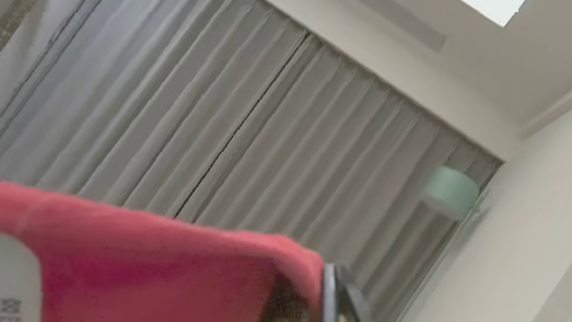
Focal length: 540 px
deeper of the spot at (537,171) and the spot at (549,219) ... the spot at (537,171)
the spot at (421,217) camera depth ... 344 cm
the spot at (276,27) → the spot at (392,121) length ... 99 cm
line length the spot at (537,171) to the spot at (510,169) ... 60 cm
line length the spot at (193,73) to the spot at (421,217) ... 177 cm
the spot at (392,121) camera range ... 358 cm
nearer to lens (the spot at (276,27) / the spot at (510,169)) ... the spot at (510,169)
